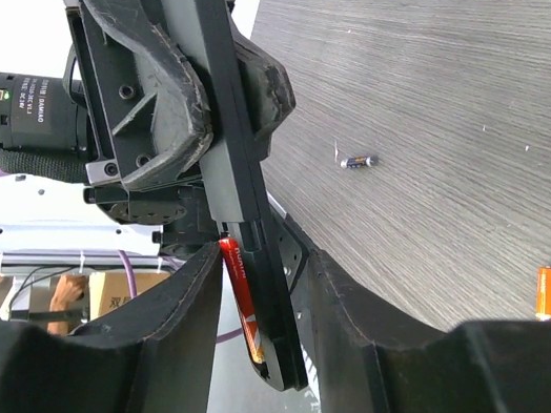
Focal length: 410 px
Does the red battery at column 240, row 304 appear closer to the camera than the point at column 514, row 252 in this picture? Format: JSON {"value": true}
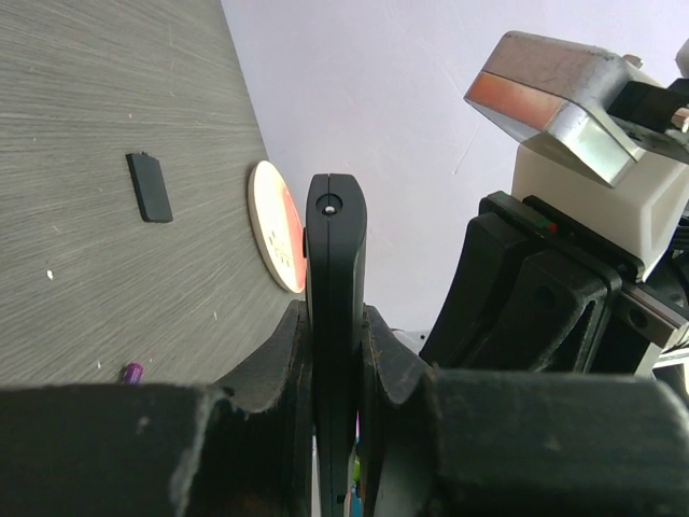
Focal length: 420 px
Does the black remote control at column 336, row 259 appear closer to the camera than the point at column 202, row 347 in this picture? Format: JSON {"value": true}
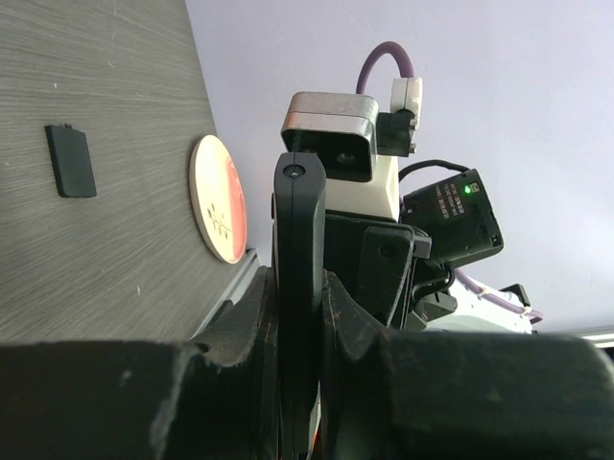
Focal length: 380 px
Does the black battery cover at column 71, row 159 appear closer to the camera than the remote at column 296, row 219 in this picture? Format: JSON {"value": false}
